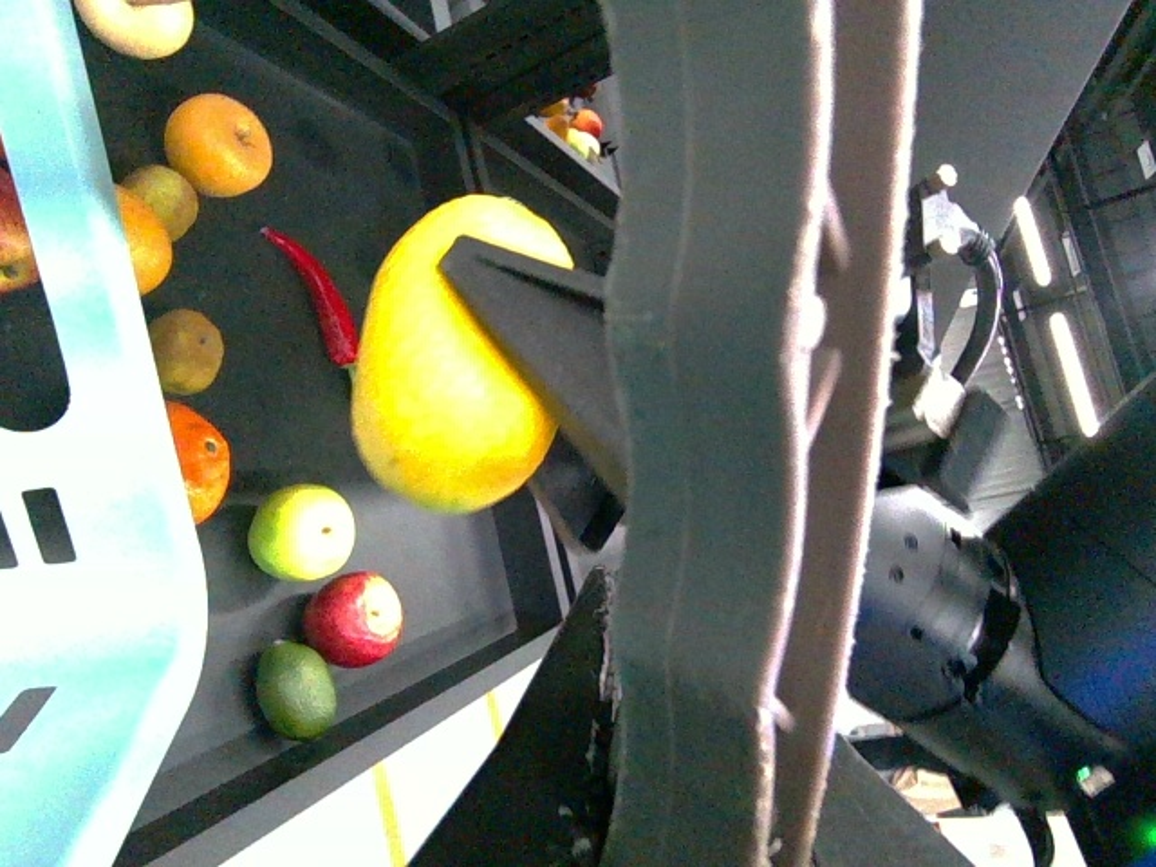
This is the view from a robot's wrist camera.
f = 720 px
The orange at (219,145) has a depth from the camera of 0.583 m.
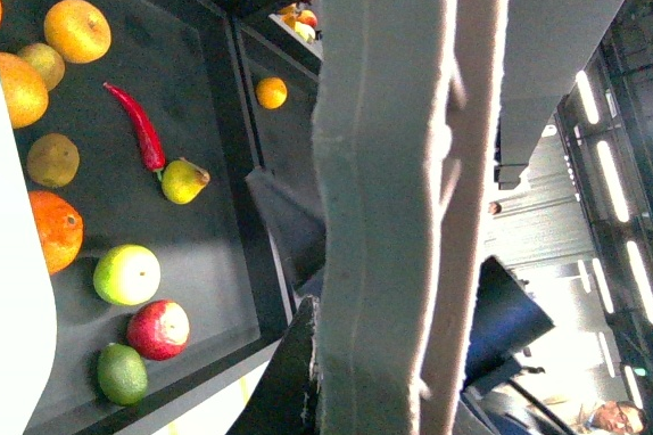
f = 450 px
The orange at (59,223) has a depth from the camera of 0.473 m.
